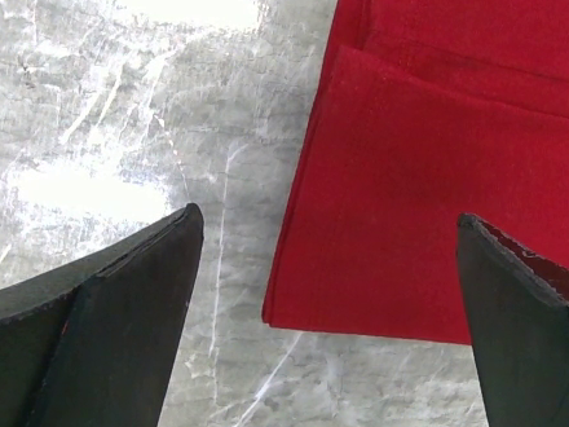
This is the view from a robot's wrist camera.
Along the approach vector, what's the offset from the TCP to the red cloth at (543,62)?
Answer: About 108 mm, forward only.
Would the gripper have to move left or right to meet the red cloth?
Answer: Should be right.
